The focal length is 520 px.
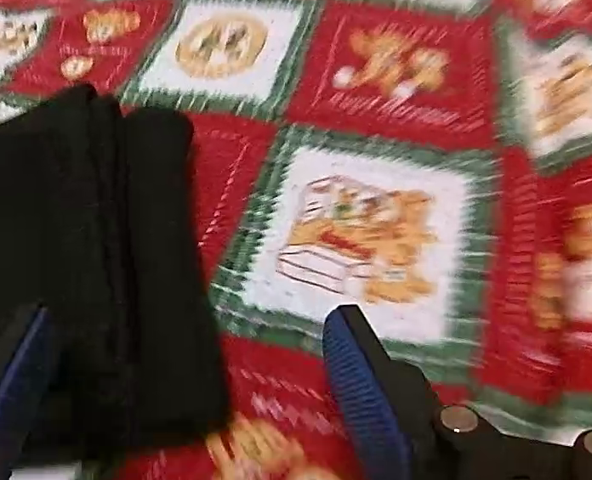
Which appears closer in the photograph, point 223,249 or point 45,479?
point 45,479

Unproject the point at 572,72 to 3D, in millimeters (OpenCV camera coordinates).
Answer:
(129, -69, 205)

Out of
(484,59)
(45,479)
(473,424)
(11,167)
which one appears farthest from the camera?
(484,59)

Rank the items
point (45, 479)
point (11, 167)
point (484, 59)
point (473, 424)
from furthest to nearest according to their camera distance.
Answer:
point (484, 59) → point (11, 167) → point (45, 479) → point (473, 424)

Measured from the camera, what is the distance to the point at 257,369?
6.09 inches

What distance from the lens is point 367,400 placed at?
0.306 feet

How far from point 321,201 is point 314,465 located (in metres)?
0.09

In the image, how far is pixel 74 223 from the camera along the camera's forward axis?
0.16 meters

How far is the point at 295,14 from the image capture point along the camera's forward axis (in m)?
0.25

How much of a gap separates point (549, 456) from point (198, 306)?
0.11 metres

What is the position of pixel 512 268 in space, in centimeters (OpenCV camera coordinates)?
(7.1, 1.1, 16.1)

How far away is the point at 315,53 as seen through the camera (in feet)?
0.77

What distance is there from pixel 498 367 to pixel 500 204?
0.06 m

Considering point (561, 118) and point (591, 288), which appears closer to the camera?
point (591, 288)

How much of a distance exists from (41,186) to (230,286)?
76mm

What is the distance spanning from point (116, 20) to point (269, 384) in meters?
0.24

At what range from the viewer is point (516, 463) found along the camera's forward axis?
0.250 ft

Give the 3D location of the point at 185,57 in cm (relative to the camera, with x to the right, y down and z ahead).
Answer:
(-5.4, -9.1, 24.6)

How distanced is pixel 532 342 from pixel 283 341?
77 millimetres

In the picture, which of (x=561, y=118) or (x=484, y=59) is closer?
(x=561, y=118)

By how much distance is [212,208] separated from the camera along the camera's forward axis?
0.19 metres

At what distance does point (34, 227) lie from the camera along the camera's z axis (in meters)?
0.16

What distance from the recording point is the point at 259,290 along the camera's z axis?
6.69 inches
